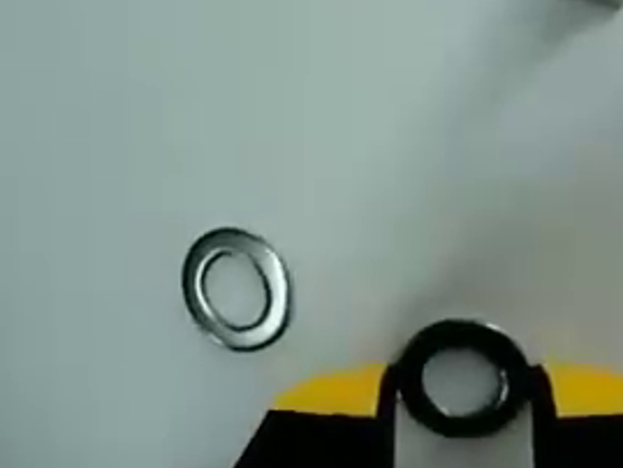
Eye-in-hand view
From the lens, the washer at <464, 378> is about 131 millimeters away.
The difference in camera distance, the spot at pixel <96, 193> minus the spot at pixel <415, 309>, is 34 millimeters.
As far as I can tell, the spot at pixel <144, 459> is 179 millimeters from the camera.
The scene depth at the spot at pixel <387, 22> is 126 millimeters.
From the viewpoint of this photo, the spot at pixel <619, 103> is 108 millimeters away.
The spot at pixel <144, 459> and the washer at <464, 378> are 133 millimeters apart.
The photo places the spot at pixel <339, 38> at a depth of 131 millimeters.
A string stretched from the spot at pixel <387, 22> to the spot at pixel <415, 309> would measure 80 millimeters.
